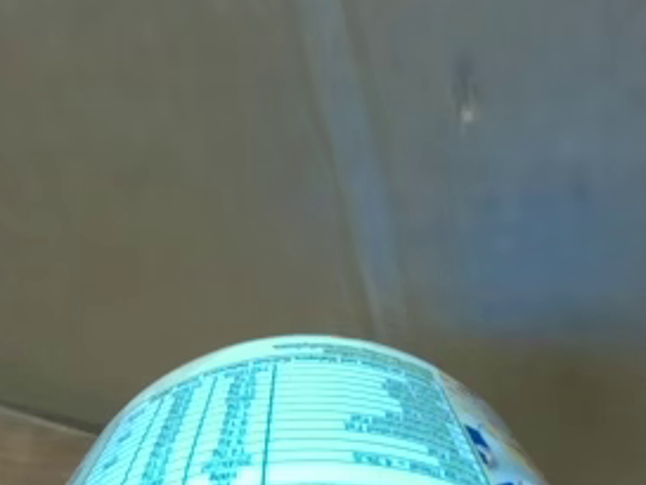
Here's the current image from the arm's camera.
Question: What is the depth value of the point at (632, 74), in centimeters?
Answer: It's 19.1 centimeters away.

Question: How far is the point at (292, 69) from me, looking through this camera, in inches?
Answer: Roughly 8.9 inches.

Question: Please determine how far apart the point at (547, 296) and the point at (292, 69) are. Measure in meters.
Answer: Roughly 0.109 meters.

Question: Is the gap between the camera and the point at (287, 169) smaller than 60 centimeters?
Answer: yes

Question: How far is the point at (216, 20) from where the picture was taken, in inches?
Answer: 8.8 inches or so.

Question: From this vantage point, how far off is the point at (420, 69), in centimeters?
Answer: Somewhere near 21.1 centimeters.

